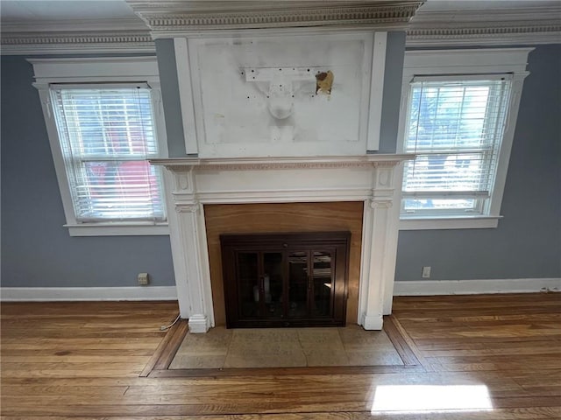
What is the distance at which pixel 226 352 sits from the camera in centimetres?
199

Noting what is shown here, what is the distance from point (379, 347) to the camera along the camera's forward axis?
6.60ft

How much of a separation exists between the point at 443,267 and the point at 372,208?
1238 mm

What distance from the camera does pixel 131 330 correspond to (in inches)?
89.5

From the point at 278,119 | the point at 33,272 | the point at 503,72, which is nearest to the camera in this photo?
the point at 278,119

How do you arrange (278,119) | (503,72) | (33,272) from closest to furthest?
(278,119)
(503,72)
(33,272)

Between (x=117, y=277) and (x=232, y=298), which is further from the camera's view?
(x=117, y=277)

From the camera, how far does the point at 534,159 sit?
2.43 m

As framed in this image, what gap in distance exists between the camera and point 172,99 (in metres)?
1.86

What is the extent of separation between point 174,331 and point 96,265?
1.10 m

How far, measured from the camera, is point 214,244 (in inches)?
84.2

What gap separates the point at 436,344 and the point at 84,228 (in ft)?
10.3

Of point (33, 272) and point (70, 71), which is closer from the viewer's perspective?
point (70, 71)

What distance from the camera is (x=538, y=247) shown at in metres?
2.62

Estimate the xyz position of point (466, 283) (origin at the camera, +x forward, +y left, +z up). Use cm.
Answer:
(269, -183, -72)

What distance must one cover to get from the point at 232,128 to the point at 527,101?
8.10 feet

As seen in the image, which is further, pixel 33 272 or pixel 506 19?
pixel 33 272

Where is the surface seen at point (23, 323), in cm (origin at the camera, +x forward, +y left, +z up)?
(239, 225, -99)

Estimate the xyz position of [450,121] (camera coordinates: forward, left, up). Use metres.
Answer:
(2.36, -1.46, 0.76)

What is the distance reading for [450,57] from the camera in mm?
2188

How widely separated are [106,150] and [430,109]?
2829 mm

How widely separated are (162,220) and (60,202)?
944 mm

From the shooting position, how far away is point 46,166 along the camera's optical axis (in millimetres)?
2441
